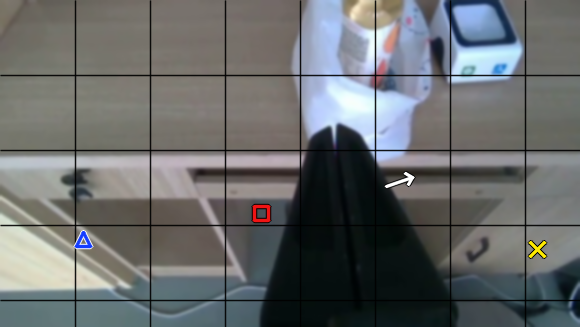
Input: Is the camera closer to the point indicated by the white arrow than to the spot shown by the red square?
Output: yes
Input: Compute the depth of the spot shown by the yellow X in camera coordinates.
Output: 838 millimetres
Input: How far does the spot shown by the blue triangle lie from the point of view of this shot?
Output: 859 millimetres
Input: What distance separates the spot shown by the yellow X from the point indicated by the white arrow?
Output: 477 millimetres
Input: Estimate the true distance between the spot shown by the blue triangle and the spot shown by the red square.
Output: 549 millimetres
